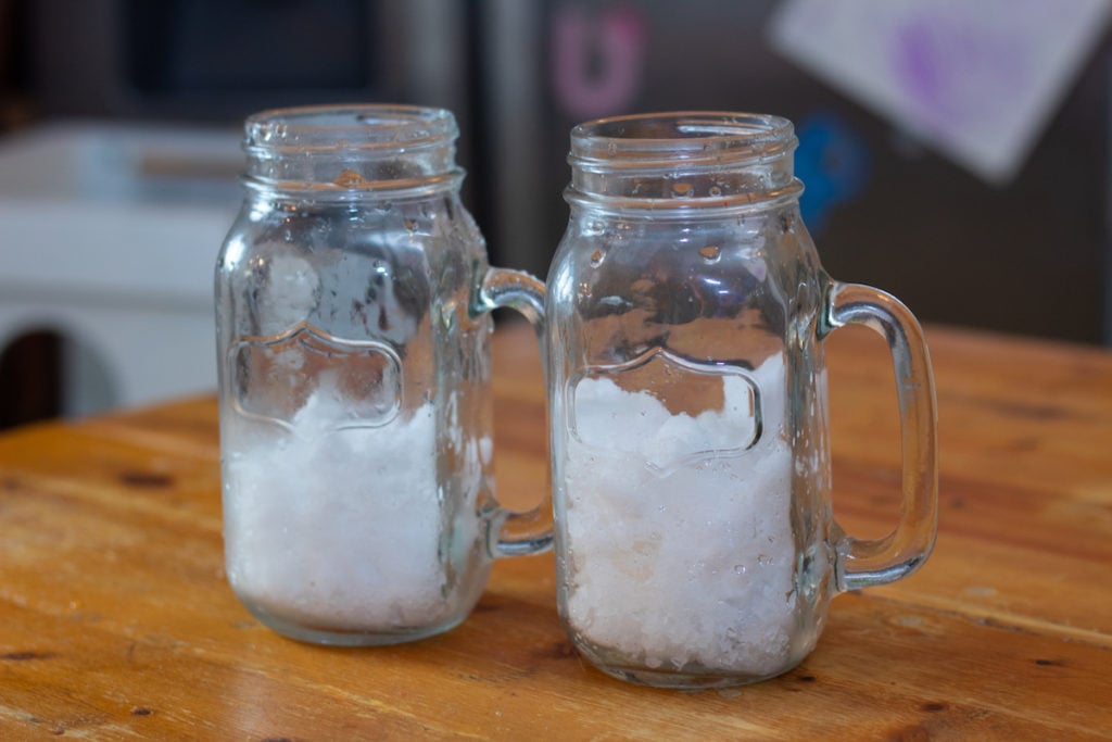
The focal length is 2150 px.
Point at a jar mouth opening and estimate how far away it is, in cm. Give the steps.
Position in the image: (681, 138)
Edges: (571, 142), (794, 134)
Apparent size = √((794 - 571)² + (142 - 134)²) = 223 px
Actual size ≈ 5.5 cm
Depth = focal length × actual size / apparent size = 2150 × 5.5 / 223 = 53.0 cm
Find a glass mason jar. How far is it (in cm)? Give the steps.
Position in the image: (706, 406)
Edges: (684, 112), (729, 682)
Apparent size = √((729 - 684)² + (682 - 112)²) = 572 px
Actual size ≈ 14.0 cm
Depth = focal length × actual size / apparent size = 2150 × 14.0 / 572 = 52.6 cm
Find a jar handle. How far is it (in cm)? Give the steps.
Position in the image: (912, 436)
Edges: (887, 293), (900, 576)
Apparent size = √((900 - 887)² + (576 - 293)²) = 283 px
Actual size ≈ 7.2 cm
Depth = focal length × actual size / apparent size = 2150 × 7.2 / 283 = 54.7 cm
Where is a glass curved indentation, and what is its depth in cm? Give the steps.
Position in the image: (665, 411)
Edges: (567, 409), (760, 411)
Apparent size = √((760 - 567)² + (411 - 409)²) = 193 px
Actual size ≈ 4.7 cm
Depth = focal length × actual size / apparent size = 2150 × 4.7 / 193 = 52.4 cm
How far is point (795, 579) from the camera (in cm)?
53.5
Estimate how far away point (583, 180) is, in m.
0.538
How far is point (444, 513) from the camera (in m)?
0.566
